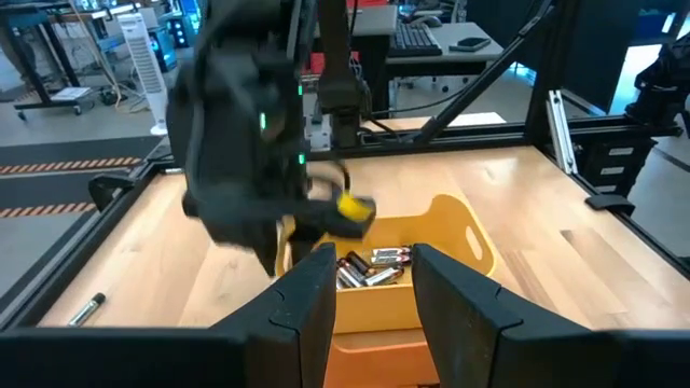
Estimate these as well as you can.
distance, fingertips to the yellow tray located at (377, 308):
219 millimetres
